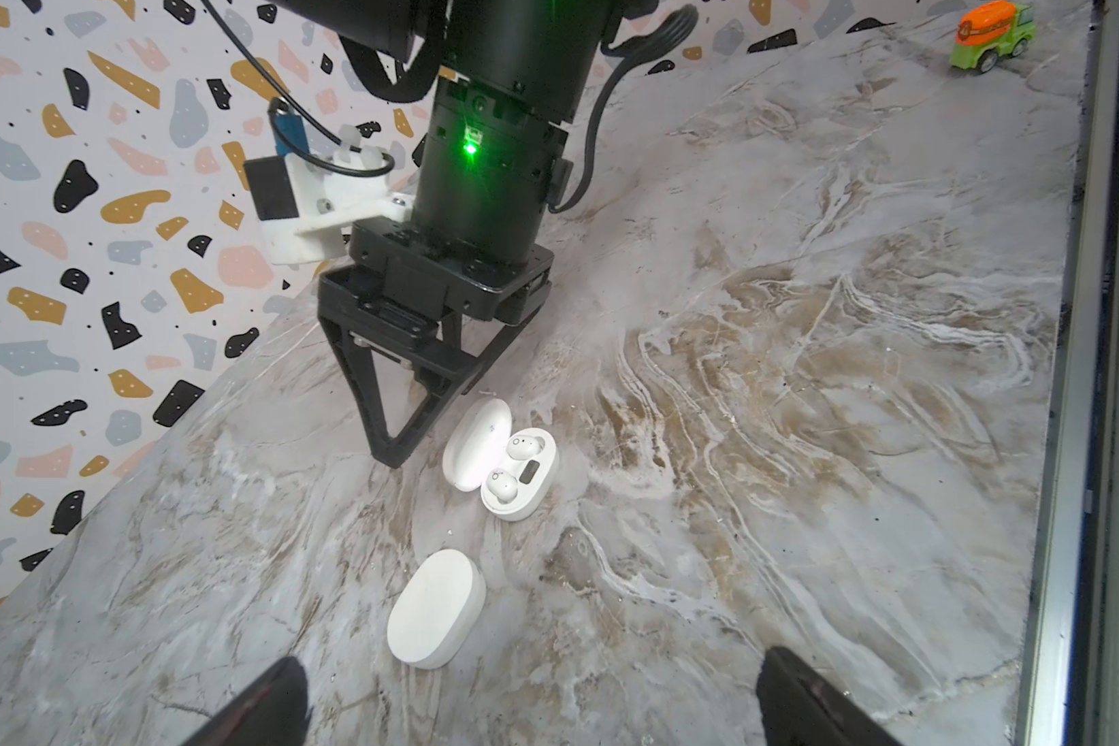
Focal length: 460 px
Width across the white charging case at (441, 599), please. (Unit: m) It's about 0.04 metres across.
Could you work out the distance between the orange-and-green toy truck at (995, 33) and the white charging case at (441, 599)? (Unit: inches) It's about 21 inches.
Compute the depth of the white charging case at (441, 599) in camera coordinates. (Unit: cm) Estimated at 25 centimetres.
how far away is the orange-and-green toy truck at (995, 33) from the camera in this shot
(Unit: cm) Its depth is about 34 centimetres.
